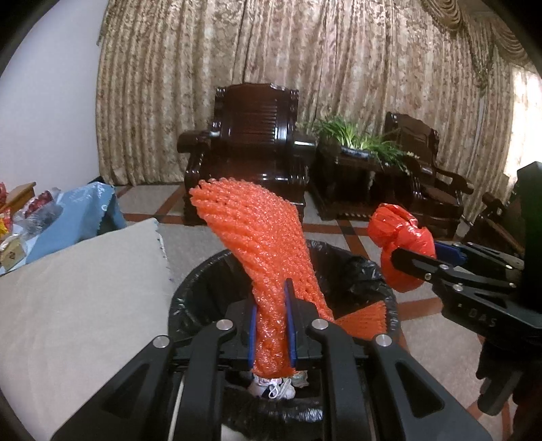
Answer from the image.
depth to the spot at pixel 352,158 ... 52.3 in
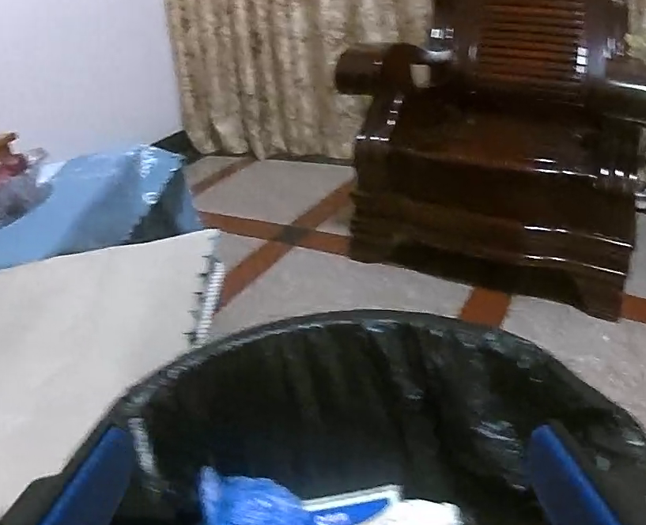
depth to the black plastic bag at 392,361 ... 14.1 in
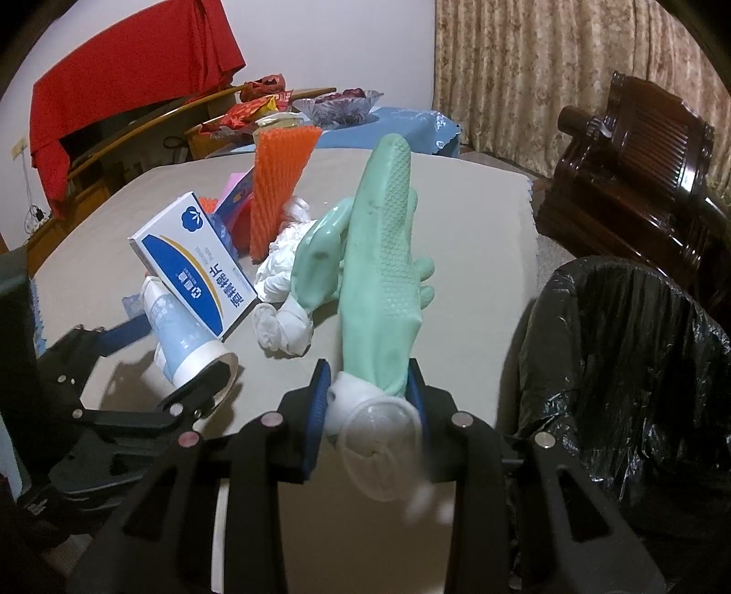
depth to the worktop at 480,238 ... 10.8 in
